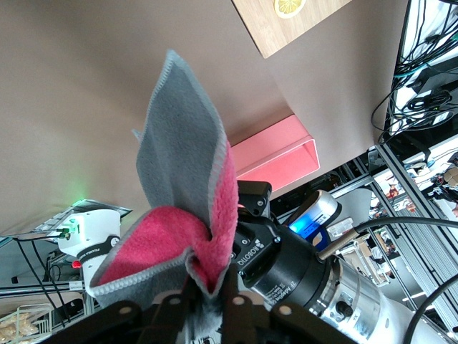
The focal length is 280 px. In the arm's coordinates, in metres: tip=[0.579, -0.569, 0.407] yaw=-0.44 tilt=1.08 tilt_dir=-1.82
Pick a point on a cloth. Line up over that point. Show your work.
Cloth: at (182, 238)
Spot straight below the gripper: above the picture
Gap right in the picture ≈ -0.009 m
Gap up in the picture ≈ 0.023 m (measured parallel to the ground, though from here the point appears below the landing spot)
Picture right, in the arm's axes = (cos(yaw), sin(yaw)) = (cos(-0.44), sin(-0.44)) = (0.905, -0.426)
Picture up, in the arm's axes = (-sin(yaw), cos(yaw)) = (0.426, 0.905)
Move = gap right · picture right + gap up · picture up = -0.009 · (0.905, -0.426) + 0.023 · (0.426, 0.905) = (0.002, 0.025) m
Goal = tip + move = (0.579, -0.569) + (0.002, 0.025) = (0.581, -0.544) m
Length of the move = √(0.002² + 0.025²) = 0.025 m
Lined up before moving (within 0.02 m)? 0.025 ≥ 0.02, so no
